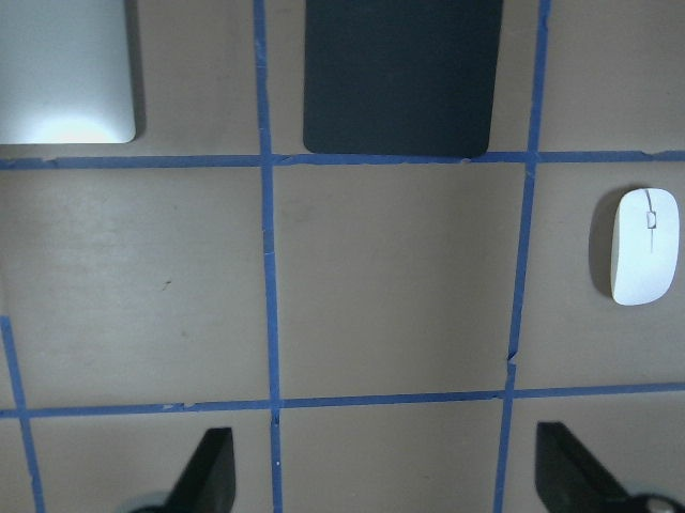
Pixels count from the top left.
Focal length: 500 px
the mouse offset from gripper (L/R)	Right: 262 mm
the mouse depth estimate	450 mm
